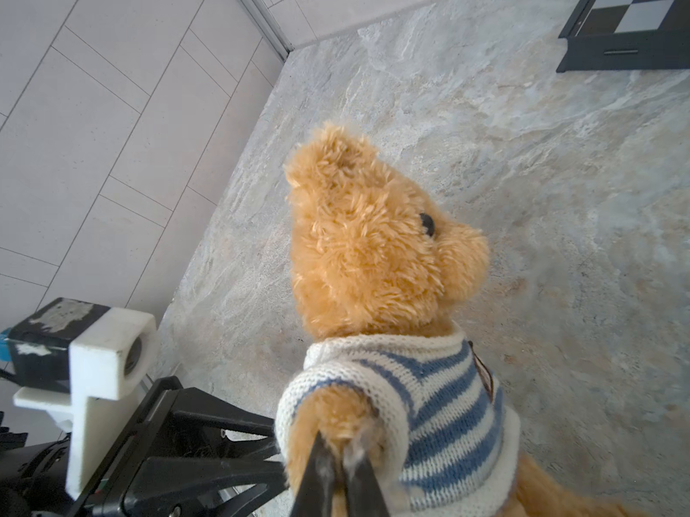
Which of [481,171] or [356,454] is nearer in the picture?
[356,454]

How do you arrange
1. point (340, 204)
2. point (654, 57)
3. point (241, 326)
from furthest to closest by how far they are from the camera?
point (241, 326), point (654, 57), point (340, 204)

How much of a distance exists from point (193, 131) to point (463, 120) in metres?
0.538

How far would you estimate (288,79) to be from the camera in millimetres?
644

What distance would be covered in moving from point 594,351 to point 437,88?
13.47 inches

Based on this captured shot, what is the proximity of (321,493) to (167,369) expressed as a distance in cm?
55.0

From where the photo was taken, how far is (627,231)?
0.804 ft

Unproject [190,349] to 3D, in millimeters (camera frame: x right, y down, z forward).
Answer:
(-268, 148, 482)

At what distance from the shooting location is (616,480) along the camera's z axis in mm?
194

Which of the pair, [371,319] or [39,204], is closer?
[371,319]

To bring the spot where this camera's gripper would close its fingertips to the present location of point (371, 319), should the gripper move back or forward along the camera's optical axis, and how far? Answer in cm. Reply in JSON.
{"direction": "forward", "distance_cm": 4.1}

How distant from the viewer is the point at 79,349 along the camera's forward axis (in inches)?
4.51

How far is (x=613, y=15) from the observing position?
0.282 m

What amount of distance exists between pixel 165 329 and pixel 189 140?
0.370 m

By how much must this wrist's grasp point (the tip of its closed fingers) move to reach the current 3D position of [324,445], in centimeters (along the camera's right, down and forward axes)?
(0.0, -0.9, -1.5)

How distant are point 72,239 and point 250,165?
0.341 meters

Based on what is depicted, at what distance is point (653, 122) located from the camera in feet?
0.878

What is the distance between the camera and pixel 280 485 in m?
0.155

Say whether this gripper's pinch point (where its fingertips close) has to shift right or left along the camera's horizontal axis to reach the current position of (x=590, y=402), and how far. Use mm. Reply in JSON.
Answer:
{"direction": "right", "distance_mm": 185}

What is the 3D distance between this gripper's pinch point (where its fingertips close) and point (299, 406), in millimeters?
15

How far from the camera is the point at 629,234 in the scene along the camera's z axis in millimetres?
244

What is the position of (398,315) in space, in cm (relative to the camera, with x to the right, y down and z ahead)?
(2.4, 2.5, 13.1)

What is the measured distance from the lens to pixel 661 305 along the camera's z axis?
8.59 inches

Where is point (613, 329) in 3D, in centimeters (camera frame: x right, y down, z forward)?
(20.2, 5.1, 22.5)

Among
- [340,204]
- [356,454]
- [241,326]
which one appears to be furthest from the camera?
[241,326]

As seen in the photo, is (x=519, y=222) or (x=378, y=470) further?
(x=519, y=222)

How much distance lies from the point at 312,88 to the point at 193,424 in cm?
57.5
